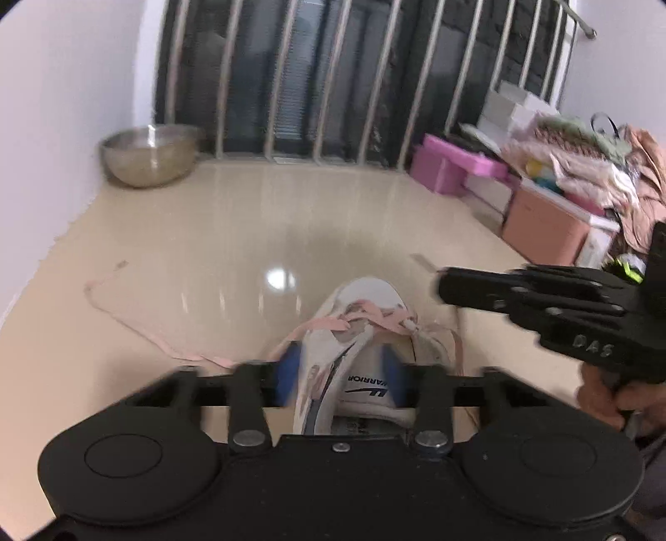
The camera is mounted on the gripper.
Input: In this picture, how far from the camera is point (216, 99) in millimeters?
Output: 592
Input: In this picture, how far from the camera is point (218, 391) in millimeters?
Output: 79
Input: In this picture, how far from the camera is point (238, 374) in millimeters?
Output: 84
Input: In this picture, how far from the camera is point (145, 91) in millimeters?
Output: 550
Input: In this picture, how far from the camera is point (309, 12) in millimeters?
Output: 541
